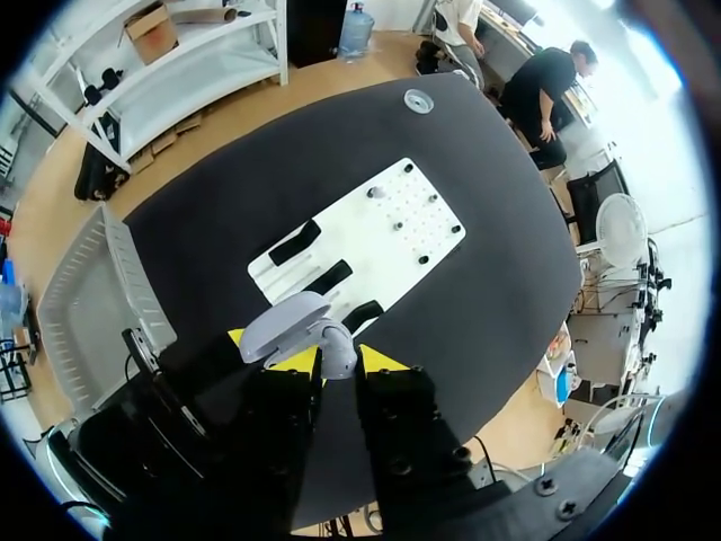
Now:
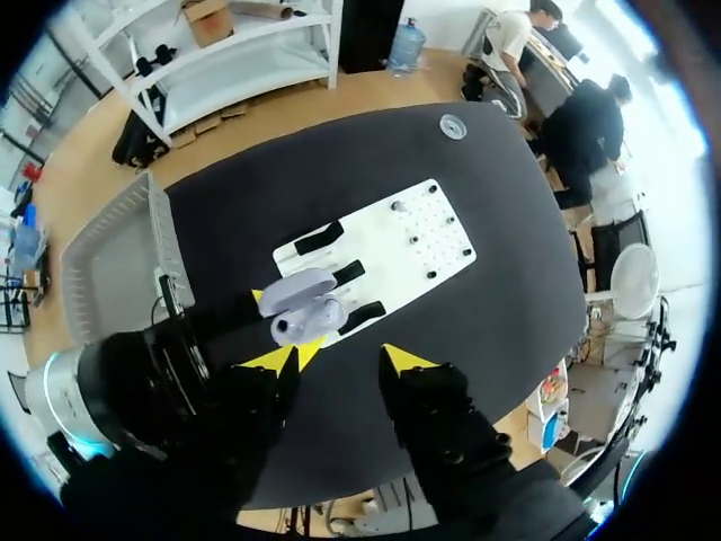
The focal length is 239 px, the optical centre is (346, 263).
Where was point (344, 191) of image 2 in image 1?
[313, 185]
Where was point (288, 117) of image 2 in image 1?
[244, 121]
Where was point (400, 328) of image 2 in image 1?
[398, 324]
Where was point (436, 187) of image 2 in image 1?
[412, 166]
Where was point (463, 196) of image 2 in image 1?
[441, 171]
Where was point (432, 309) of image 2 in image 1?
[429, 296]
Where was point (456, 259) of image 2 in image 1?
[446, 238]
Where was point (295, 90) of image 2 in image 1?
[248, 92]
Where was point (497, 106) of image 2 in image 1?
[460, 75]
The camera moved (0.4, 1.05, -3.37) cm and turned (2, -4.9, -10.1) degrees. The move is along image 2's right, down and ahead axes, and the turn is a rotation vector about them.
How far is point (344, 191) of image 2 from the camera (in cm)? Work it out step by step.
Match in image 1: (313, 185)
Lens distortion: small
Corrected for the turn = (313, 185) rotated by (-2, 4.9, 10.1) degrees = (347, 192)
Parallax in x = 347 - 344 = 3 px, too small to triangulate
Depth by eye ≈ 36.6 cm
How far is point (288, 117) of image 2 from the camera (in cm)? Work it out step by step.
Match in image 1: (244, 121)
Lens distortion: too large to triangulate
Depth by eye ≈ 118.4 cm
